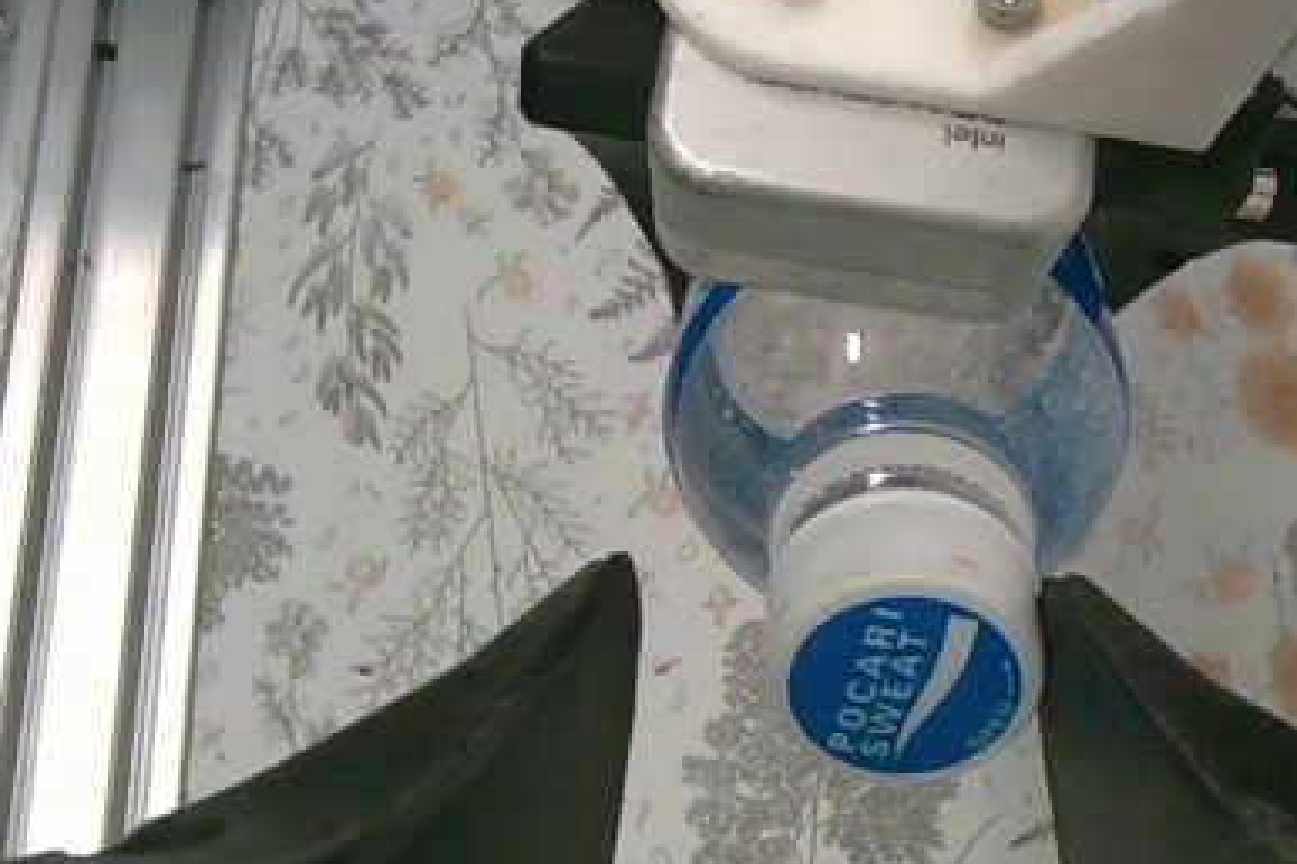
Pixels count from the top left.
Suppose the gripper picks items starting from the bottom of the frame and working up. Which of the white cap at (905, 653) or the bottle at (885, 468) does it pick second?
the bottle
If the bottle at (885, 468) were nudged away from the picture's centre line, which way would it travel, right or left?
right
